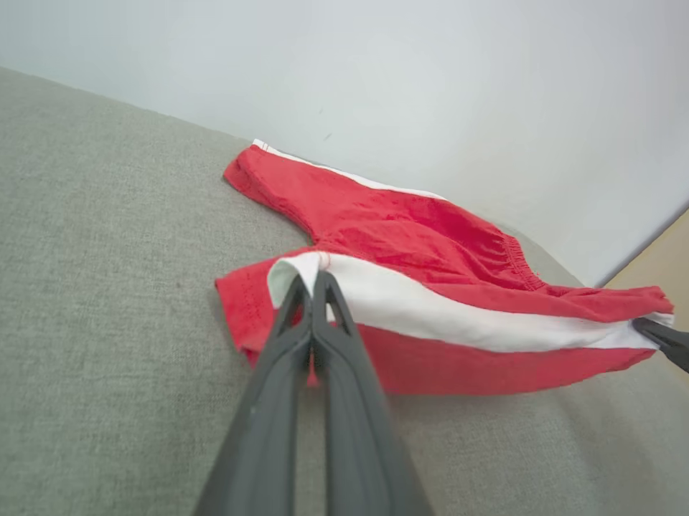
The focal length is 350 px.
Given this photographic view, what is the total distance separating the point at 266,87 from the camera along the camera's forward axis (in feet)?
1.74

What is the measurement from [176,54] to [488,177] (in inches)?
26.76

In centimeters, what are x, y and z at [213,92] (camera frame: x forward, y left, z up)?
(50.2, 20.1, 25.5)

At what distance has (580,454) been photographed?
0.846 ft

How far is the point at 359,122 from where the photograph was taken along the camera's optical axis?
2.052ft

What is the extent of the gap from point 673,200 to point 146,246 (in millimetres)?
1238

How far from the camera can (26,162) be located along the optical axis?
0.18m

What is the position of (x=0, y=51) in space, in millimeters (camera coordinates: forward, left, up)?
(366, 437, 266)

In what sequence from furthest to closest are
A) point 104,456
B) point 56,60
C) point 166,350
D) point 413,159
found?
point 413,159
point 56,60
point 166,350
point 104,456

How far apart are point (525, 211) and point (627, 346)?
78.0 centimetres

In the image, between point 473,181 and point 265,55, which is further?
point 473,181

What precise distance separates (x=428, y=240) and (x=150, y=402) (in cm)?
25.4

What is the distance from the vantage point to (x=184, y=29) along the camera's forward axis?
43.9 cm

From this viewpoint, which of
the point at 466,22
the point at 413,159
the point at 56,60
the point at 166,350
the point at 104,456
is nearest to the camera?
the point at 104,456

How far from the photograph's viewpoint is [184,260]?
188mm

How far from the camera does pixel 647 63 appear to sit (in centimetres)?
75.4

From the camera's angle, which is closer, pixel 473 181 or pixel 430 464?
pixel 430 464

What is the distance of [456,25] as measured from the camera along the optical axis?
1.909 feet

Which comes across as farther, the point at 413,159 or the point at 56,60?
the point at 413,159

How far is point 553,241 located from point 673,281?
279 mm

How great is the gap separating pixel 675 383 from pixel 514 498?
1.394 feet

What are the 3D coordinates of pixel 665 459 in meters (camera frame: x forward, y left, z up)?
(0.316, -0.276, -0.174)

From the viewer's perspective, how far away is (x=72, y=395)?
11.8 centimetres
